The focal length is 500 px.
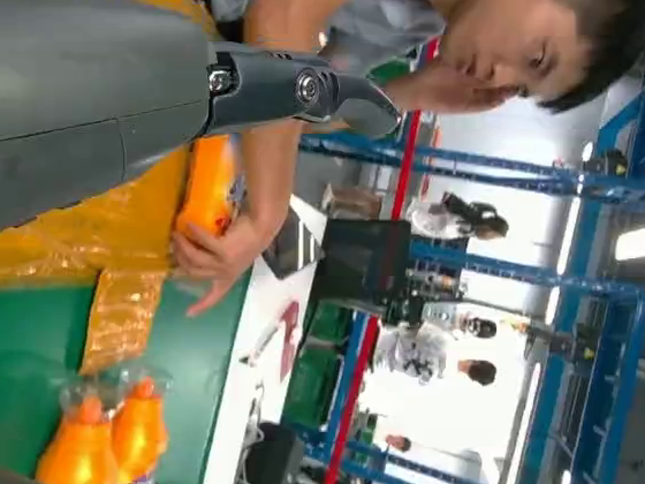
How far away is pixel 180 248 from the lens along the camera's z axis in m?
0.581

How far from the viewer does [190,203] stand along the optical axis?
579 mm

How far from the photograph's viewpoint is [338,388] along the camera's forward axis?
2.453 metres

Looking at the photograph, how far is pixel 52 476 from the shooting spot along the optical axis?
0.425m
